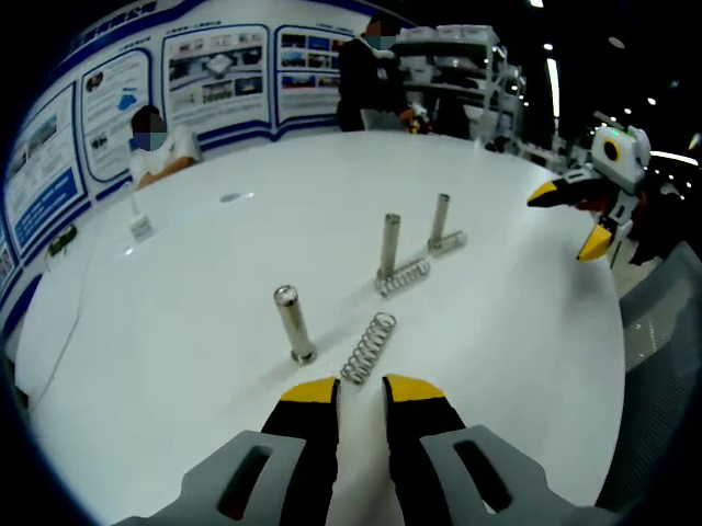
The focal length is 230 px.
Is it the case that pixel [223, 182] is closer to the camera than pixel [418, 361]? No
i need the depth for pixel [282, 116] 1772 mm, roughly.
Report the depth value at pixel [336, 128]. Looks like 2213 mm.
